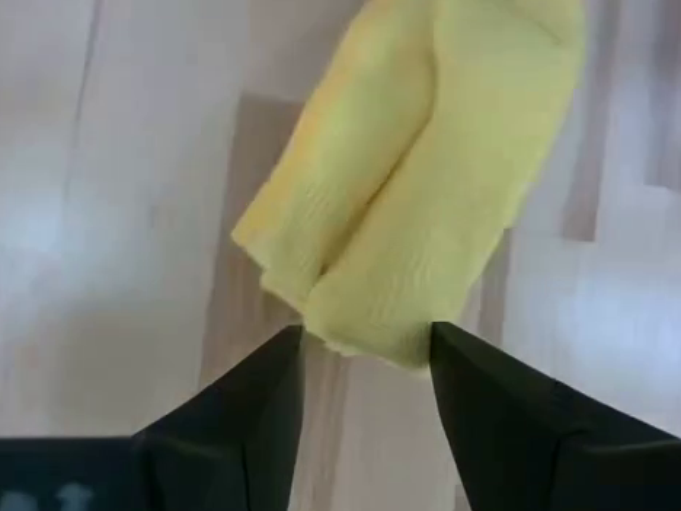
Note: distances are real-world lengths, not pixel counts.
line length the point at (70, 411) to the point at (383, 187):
106 mm.
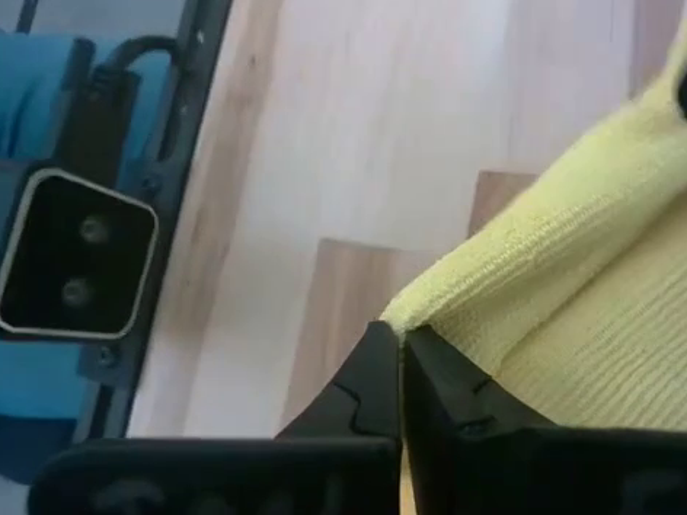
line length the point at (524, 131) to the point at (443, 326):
66 mm.
